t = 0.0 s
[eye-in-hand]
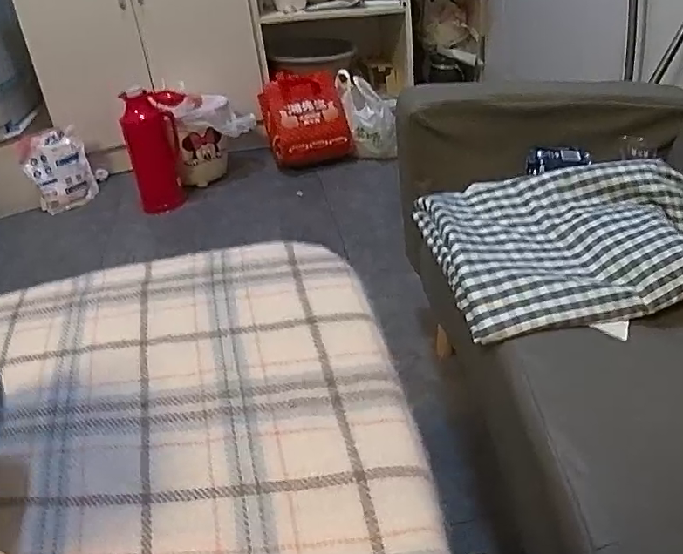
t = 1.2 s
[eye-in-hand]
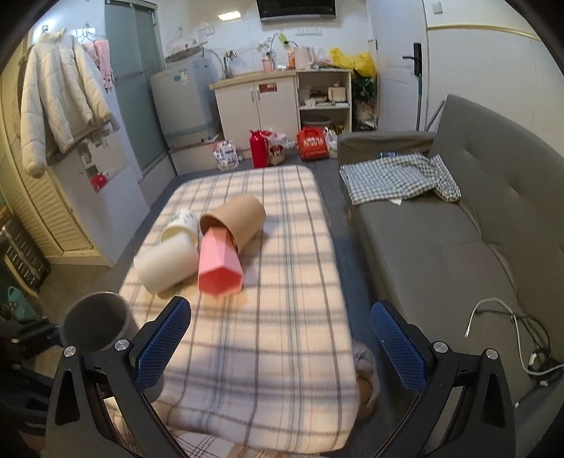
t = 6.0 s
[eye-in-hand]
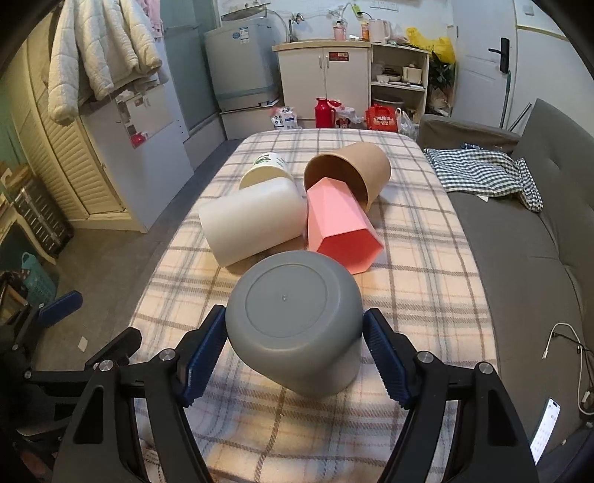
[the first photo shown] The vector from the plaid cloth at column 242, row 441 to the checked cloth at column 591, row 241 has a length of fifty-nine centimetres.
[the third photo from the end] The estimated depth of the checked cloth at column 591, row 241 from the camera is sixty-six centimetres.
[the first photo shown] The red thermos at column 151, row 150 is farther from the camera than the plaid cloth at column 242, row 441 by one hundred thirteen centimetres.
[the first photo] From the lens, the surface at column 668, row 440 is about forty-six centimetres away.
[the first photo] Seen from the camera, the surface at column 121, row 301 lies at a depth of thirty-one centimetres.
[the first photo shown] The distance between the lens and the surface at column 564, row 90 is eighty-three centimetres.
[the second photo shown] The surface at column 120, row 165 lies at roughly one hundred seventeen centimetres from the camera.
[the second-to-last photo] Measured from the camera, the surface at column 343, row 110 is one hundred seventy-eight centimetres away.
